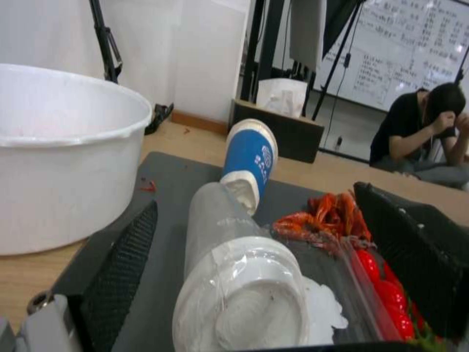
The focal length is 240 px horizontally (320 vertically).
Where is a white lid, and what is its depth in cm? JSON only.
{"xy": [242, 297], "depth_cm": 13.8}
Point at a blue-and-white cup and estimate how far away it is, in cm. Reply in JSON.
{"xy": [251, 143], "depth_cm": 37.7}
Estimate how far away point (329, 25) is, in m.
1.144
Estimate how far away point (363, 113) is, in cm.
278.2
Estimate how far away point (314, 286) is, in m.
0.267
